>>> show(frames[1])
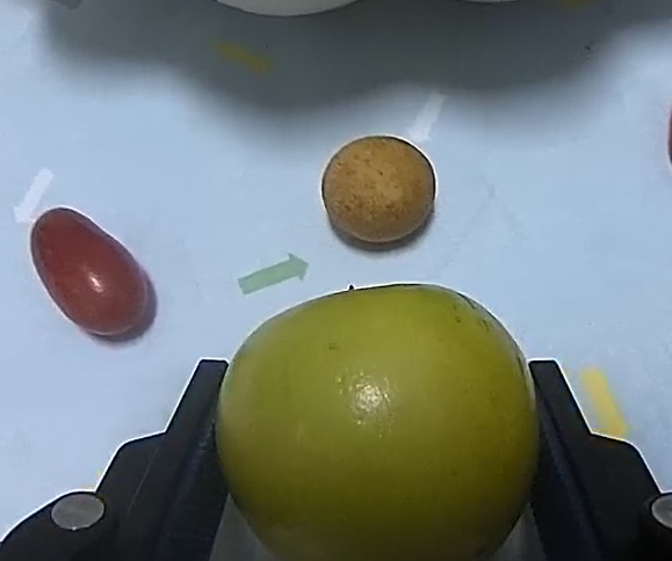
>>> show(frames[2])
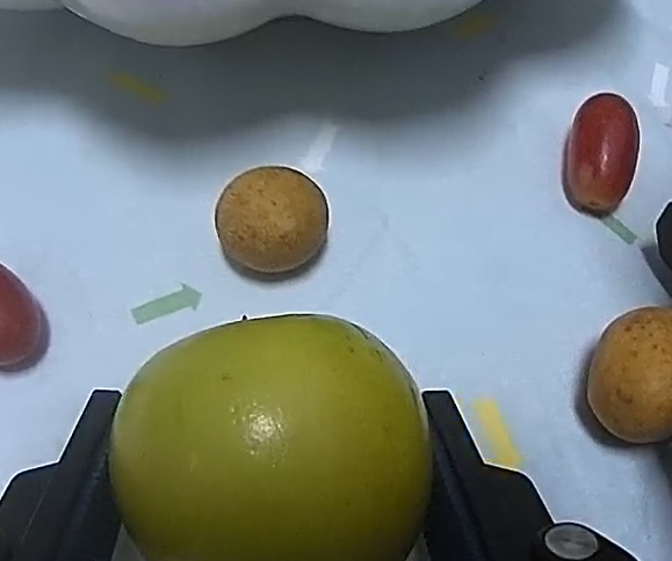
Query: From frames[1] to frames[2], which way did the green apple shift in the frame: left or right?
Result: Left
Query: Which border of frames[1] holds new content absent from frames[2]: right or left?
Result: Left
